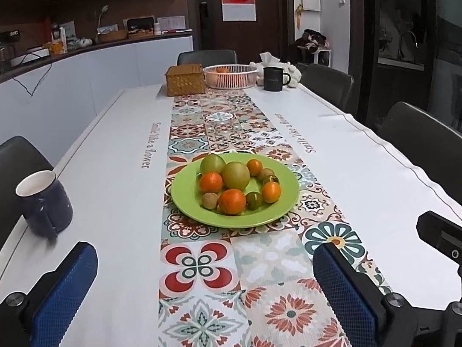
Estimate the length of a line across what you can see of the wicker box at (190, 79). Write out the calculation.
Physical size ≈ 15.3 cm
Endpoints: (166, 81), (204, 78)
Size in pixels = √((204 - 166)² + (81 - 78)²) = 38 px
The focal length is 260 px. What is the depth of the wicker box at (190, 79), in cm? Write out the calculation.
Depth = focal length · physical size / size in pixels = 260 · 15.3 / 38 = 104.7 cm
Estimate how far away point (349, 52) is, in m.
1.745
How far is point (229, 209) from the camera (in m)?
0.383
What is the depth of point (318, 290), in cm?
27.2
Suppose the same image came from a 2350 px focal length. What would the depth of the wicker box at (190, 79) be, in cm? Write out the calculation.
Depth = focal length · physical size / size in pixels = 2350 · 15.3 / 38 = 946.2 cm
